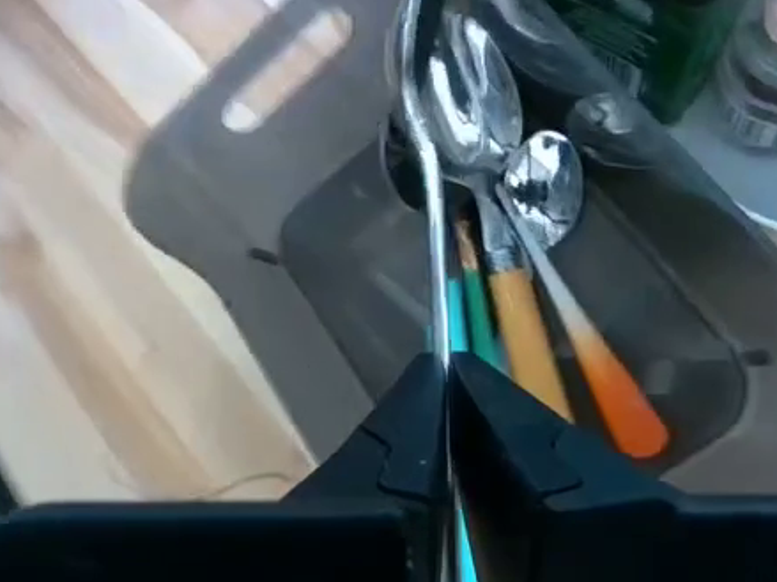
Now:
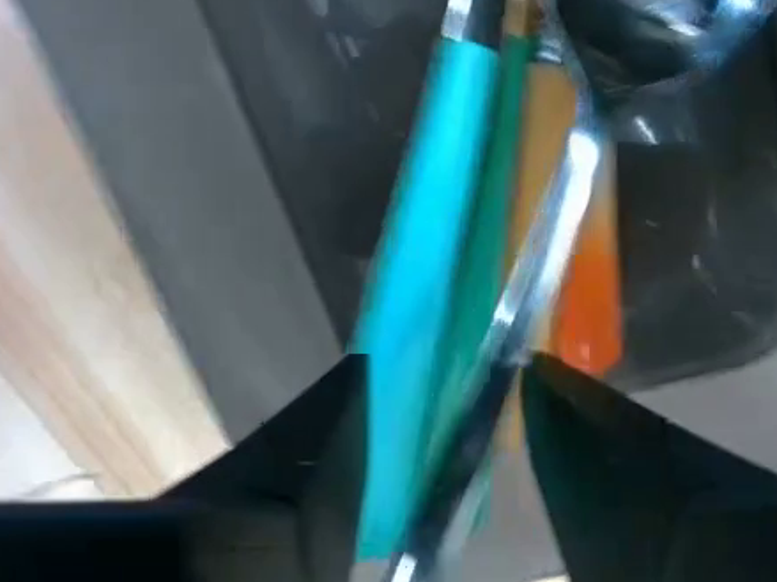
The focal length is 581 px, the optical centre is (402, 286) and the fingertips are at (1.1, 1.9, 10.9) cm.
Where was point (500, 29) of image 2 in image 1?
[459, 266]
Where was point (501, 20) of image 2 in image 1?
[459, 259]
